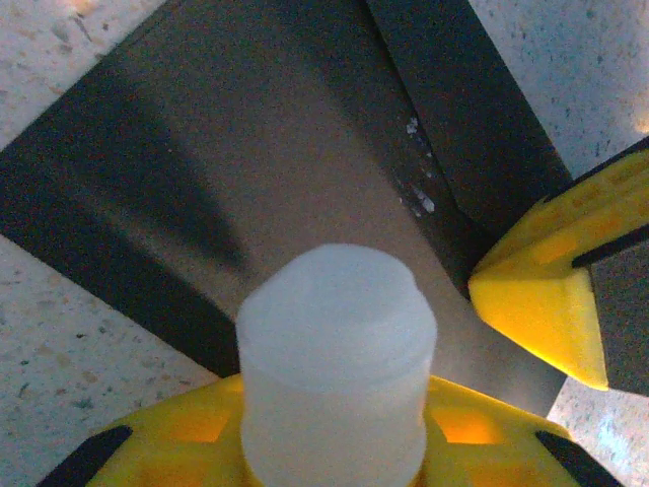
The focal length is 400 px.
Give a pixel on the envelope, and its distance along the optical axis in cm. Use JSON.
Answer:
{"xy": [254, 142], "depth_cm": 9.0}

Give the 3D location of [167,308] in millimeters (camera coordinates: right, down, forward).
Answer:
(-33, 14, 83)

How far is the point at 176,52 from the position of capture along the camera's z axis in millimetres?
81

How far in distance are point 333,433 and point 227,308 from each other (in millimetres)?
54

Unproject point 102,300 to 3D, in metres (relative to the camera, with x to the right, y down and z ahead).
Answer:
(-0.043, 0.011, 0.077)

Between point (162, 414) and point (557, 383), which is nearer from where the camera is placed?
point (162, 414)

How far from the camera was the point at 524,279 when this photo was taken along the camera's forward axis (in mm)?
101

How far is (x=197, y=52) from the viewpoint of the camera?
8.3 cm

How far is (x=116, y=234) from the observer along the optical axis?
0.077 metres

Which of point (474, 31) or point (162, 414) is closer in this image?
point (162, 414)

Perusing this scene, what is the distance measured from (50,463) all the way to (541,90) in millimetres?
173

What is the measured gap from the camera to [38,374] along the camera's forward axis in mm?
73

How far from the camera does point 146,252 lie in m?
0.080

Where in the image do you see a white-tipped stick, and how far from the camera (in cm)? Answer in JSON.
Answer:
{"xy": [335, 355], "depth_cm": 4.0}

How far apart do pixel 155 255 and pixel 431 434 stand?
0.203 ft

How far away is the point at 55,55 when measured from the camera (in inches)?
2.81

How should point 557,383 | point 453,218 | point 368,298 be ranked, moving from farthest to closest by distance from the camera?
point 557,383, point 453,218, point 368,298

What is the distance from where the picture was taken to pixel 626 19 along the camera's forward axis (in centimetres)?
16.4

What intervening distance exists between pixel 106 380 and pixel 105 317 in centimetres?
1.3
